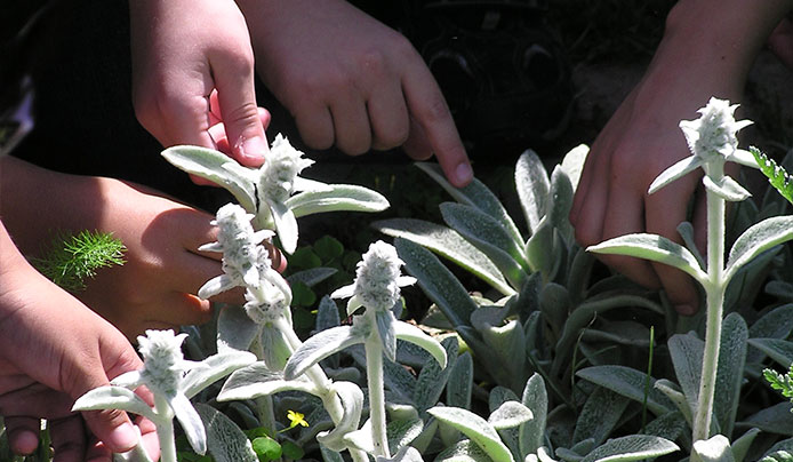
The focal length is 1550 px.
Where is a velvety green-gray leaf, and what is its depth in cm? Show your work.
Location: (447, 247)
Edges: (378, 221), (514, 291)
Size in the image = √((514 − 378)² + (291 − 221)²) = 153 px
Physical size ≈ 8.4 cm
Depth = focal length × physical size / size in the image = 1550 × 8.4 / 153 = 85.1 cm
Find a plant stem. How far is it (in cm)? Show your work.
Location: (712, 307)
Edges: (705, 437), (719, 165)
Size in the image = √((719 − 705)² + (437 − 165)²) = 272 px
Physical size ≈ 11.4 cm
Depth = focal length × physical size / size in the image = 1550 × 11.4 / 272 = 65.0 cm
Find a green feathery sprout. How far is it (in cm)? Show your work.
Location: (79, 257)
Edges: (39, 270), (122, 244)
Size in the image = √((122 − 39)² + (270 − 244)²) = 87 px
Physical size ≈ 4.0 cm
Depth = focal length × physical size / size in the image = 1550 × 4.0 / 87 = 71.3 cm
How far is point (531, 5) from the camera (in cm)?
100.1
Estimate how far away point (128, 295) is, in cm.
73.4
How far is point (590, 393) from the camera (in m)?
0.767
